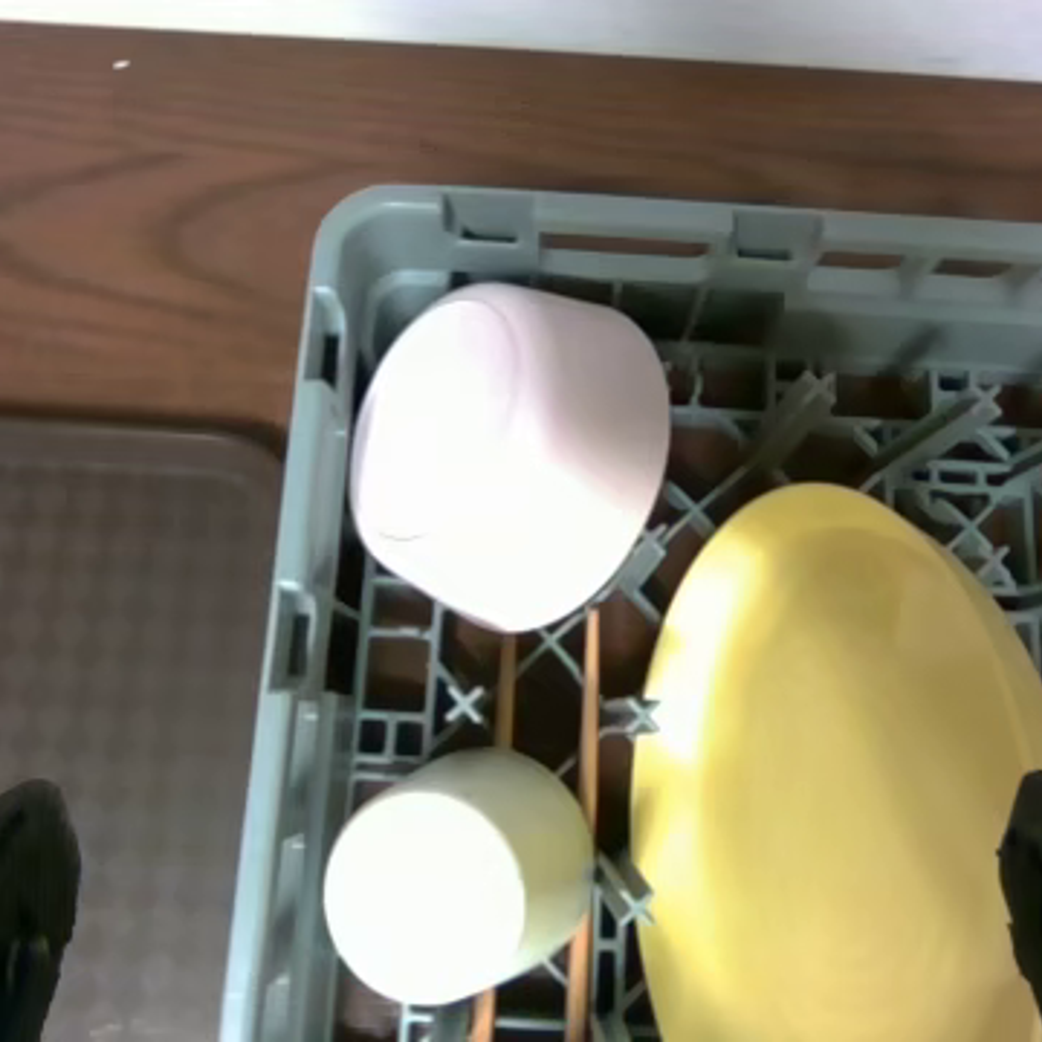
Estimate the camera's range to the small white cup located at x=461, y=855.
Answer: 25.5 cm
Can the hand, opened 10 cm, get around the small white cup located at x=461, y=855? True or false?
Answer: True
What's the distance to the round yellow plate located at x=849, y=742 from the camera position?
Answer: 24.7 cm
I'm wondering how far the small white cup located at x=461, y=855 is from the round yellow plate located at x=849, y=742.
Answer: 10.8 cm
